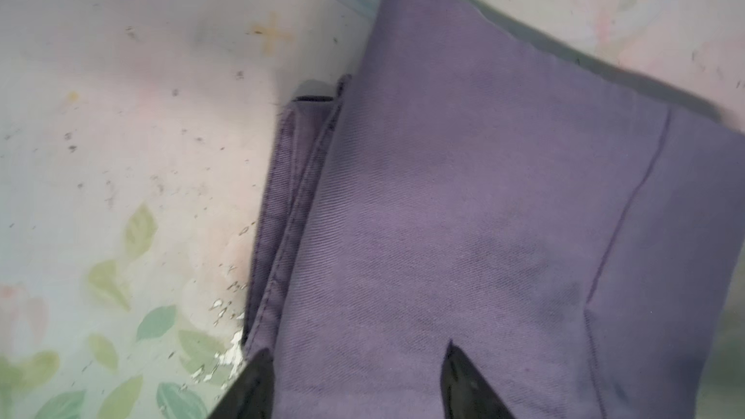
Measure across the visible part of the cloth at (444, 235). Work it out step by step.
Physical size: about 32.8 cm
Opposite edges: (268, 181), (716, 319)
Size in the image = sqrt((716 - 268)^2 + (319 - 181)^2) = 469 px
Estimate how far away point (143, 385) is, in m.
0.200
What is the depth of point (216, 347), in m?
0.206
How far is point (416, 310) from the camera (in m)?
0.182
